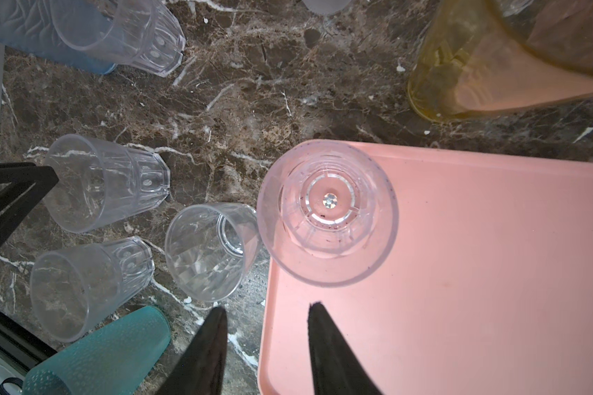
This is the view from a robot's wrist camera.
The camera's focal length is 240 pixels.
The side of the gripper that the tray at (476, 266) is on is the right.
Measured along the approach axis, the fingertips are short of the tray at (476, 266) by 81 millimeters.
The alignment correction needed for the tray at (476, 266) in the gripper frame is 174 millimeters to the right and 57 millimeters down.
